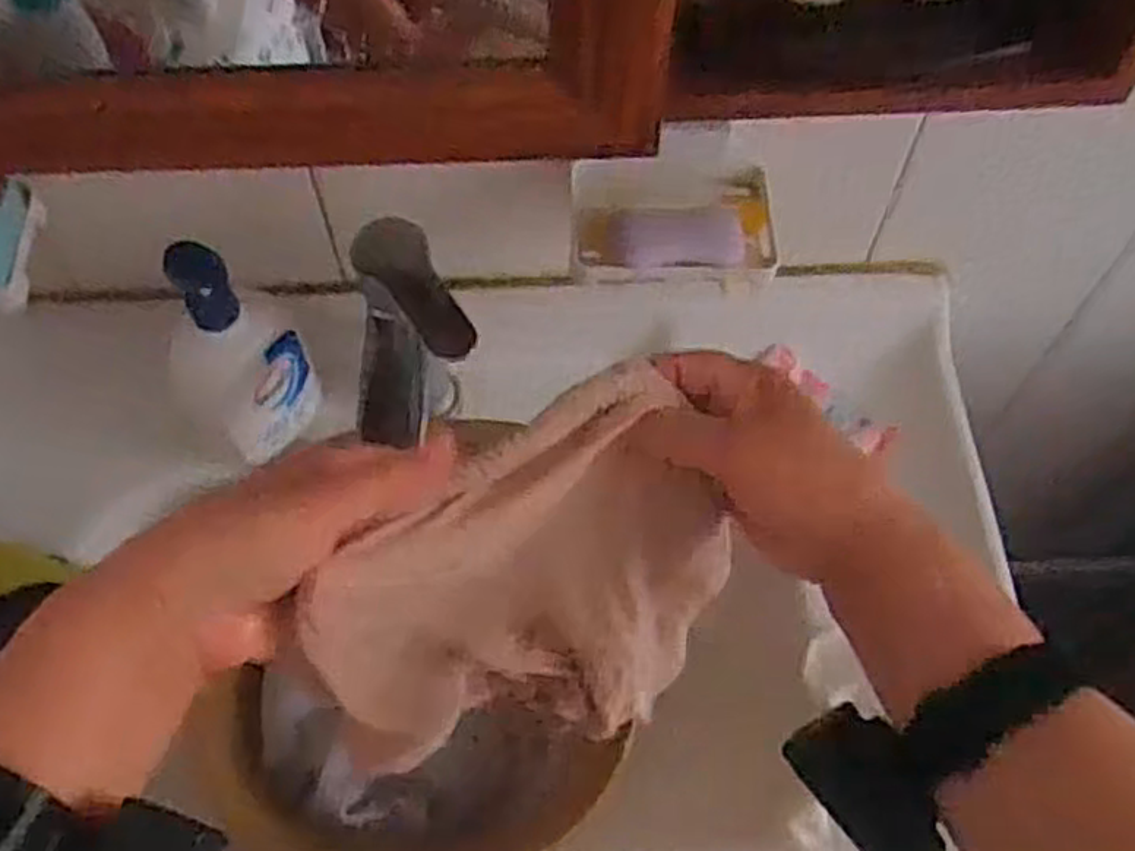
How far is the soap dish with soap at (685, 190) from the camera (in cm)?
62.6
